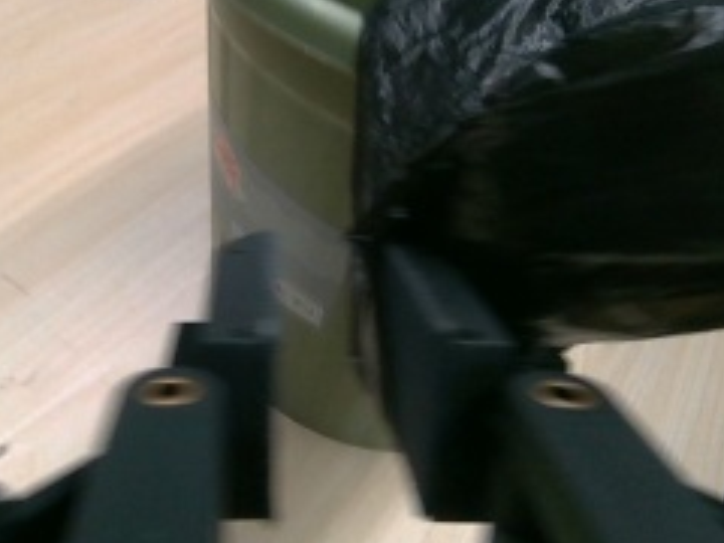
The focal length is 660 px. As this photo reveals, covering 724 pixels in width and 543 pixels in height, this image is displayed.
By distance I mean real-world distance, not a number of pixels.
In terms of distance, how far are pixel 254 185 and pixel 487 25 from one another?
129 mm

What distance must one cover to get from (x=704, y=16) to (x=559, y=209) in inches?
1.02

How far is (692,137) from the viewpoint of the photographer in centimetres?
7.9

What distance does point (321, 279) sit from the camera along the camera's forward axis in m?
0.219

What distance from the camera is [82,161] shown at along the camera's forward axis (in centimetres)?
36.7

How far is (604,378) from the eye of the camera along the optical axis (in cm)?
35.4

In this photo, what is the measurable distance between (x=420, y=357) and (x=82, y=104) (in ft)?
1.278

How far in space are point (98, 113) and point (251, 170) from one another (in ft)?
0.818

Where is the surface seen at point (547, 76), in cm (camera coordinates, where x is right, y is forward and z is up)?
(2.1, 7.9, 2.3)

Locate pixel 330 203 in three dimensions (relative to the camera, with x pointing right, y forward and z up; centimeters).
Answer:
(-1.0, 19.2, 2.0)

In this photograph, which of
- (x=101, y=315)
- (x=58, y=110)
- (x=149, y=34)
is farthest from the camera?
(x=149, y=34)

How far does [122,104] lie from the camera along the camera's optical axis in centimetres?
41.0

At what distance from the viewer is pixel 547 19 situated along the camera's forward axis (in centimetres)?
8.2

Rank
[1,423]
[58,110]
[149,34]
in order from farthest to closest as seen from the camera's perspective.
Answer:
1. [149,34]
2. [58,110]
3. [1,423]

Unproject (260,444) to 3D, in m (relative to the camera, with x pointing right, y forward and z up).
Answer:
(-0.012, 0.079, -0.021)

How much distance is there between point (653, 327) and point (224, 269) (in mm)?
60

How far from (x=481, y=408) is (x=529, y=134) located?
0.033m

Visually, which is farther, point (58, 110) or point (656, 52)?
point (58, 110)

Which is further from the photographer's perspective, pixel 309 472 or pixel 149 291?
pixel 149 291

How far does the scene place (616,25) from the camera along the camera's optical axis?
0.251 feet

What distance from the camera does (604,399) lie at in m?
0.074

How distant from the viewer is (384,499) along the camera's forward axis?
28.2 centimetres

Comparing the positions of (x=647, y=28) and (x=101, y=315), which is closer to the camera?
(x=647, y=28)
